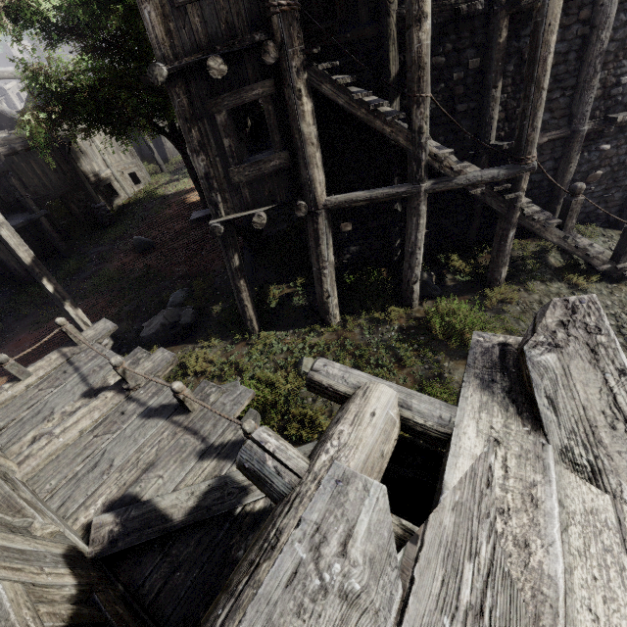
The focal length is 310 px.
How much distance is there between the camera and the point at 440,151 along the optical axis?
664 cm

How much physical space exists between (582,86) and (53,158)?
78.9 feet

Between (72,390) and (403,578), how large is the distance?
23.7 feet

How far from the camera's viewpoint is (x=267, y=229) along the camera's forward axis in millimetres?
14125

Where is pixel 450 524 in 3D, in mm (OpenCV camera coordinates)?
(617, 954, 1416)

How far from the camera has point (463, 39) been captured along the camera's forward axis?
23.8ft

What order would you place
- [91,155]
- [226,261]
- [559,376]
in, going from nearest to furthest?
[559,376]
[226,261]
[91,155]

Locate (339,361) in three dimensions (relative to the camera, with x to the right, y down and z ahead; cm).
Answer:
(67, 122, 806)

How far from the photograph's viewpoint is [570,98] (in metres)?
8.08

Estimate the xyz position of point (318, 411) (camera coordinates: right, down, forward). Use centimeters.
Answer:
(12, 220, 701)

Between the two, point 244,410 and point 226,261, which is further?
point 226,261

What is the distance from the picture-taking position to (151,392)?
5855 millimetres

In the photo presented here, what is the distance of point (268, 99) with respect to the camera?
6012mm

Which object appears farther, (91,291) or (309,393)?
(91,291)

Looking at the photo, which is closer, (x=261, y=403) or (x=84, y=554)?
(x=84, y=554)

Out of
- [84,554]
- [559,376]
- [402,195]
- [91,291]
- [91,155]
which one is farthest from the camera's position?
[91,155]

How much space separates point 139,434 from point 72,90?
1076cm

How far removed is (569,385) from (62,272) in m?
19.0

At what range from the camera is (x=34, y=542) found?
3244mm

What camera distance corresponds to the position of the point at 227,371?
8.30 meters

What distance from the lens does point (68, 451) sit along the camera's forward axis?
16.7ft

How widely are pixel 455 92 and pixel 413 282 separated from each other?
4796 millimetres

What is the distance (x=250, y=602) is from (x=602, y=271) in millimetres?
11972
